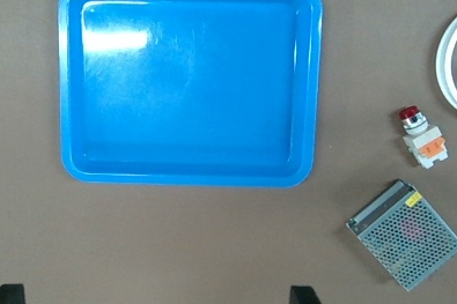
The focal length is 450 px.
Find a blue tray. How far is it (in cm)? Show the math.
Pixel: (190, 75)
Endpoints: (60, 79), (317, 84)
Size in the image = √((317 − 60)² + (84 − 79)²) = 257 px
Actual size ≈ 33.3 cm
Depth = focal length × actual size / size in the image = 450 × 33.3 / 257 = 58.3 cm
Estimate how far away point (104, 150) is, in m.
0.624
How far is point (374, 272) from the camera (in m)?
0.645
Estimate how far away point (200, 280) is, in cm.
65.2
